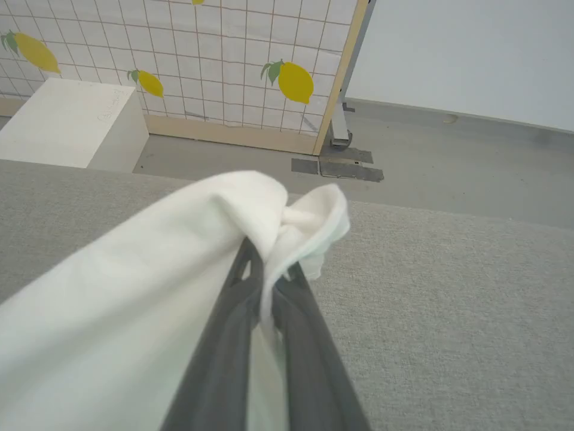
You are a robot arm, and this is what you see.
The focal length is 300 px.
> Which one is closer to the lens, the tabletop located at column 470, row 300 or the gridded screen located at column 231, row 54, in this image?
I'd say the tabletop.
> Quick one: point column 374, row 391 nearer the lens than point column 189, row 155? Yes or no?
yes
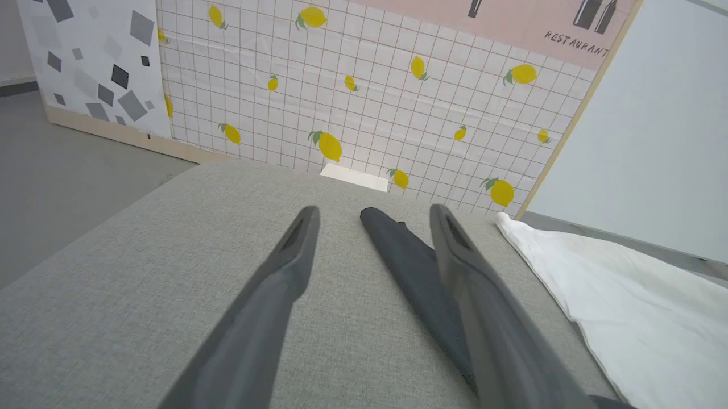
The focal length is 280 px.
> Which one is closer to the lens, the sleeve located at column 409, row 267 or the lemon-patterned wall panel located at column 369, row 96, in this image?
I'd say the sleeve.
> Quick one: point column 665, row 161 nearer the lens than point column 664, row 322? Yes or no?
no
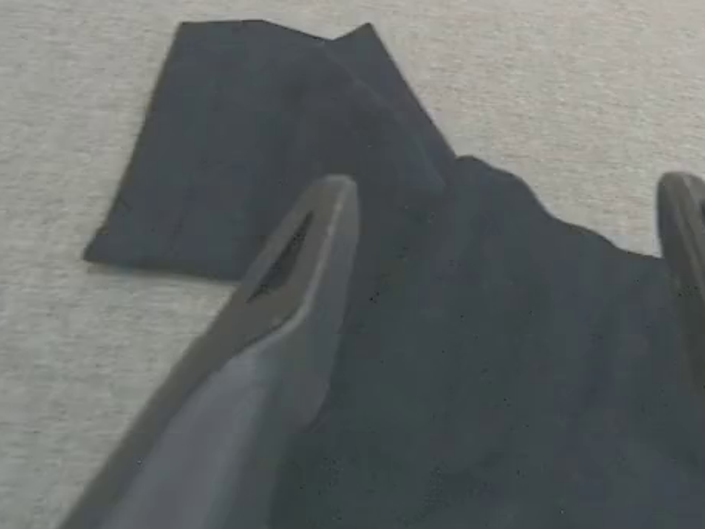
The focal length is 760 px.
> Which one is closer to the lens, point column 201, row 25 or point column 659, row 436, in this image?
I'd say point column 659, row 436.
> Quick one: point column 472, row 260 nearer the lens than point column 524, row 93? Yes or no?
yes
